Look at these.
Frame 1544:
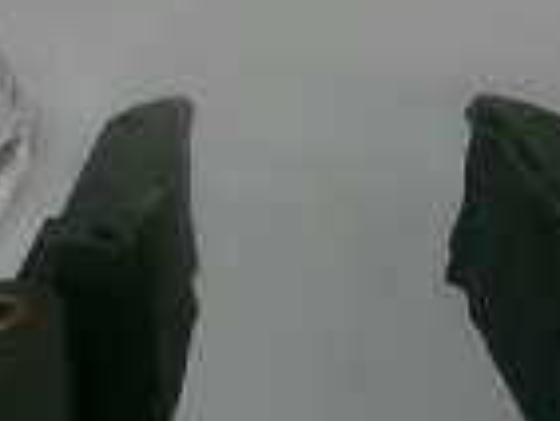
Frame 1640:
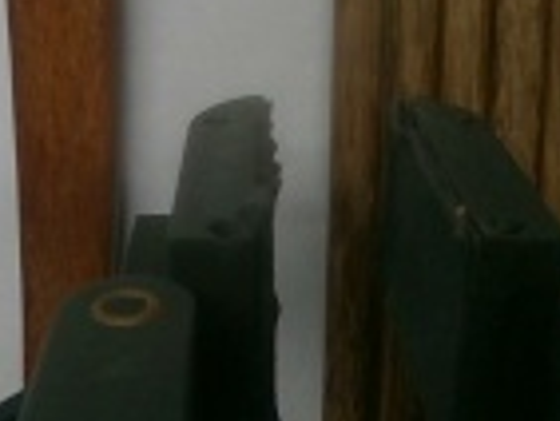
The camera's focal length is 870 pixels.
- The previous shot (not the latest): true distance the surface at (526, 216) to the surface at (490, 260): 0.011 m
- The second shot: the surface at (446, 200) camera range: 0.077 m
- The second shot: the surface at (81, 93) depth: 0.115 m
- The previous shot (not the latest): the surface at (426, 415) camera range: 0.166 m
